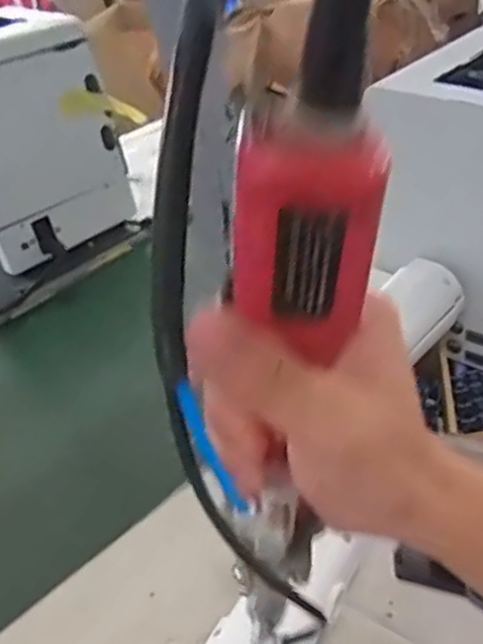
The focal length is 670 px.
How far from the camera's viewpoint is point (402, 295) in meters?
0.633

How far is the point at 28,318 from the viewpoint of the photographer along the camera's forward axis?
94.8cm

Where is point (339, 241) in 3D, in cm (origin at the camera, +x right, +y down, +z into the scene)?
(2.7, -2.1, 18.5)

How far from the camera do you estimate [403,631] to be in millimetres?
447

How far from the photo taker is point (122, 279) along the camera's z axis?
1.019 metres

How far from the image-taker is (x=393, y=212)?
2.155 feet

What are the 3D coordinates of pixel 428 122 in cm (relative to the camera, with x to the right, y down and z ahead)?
(16.3, -16.9, 58.5)

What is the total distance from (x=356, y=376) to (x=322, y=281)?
37mm

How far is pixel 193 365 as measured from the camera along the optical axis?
0.640 feet

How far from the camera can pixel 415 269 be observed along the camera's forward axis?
63.2 centimetres

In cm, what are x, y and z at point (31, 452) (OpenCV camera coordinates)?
(-27.6, 18.0, 94.2)

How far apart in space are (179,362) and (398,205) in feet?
1.648

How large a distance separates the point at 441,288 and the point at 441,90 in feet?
0.548

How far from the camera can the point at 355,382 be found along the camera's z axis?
21.1 cm

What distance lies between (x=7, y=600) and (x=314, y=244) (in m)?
0.821

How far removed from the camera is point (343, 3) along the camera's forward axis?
0.162 meters

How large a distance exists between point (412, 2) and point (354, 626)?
117.6 centimetres
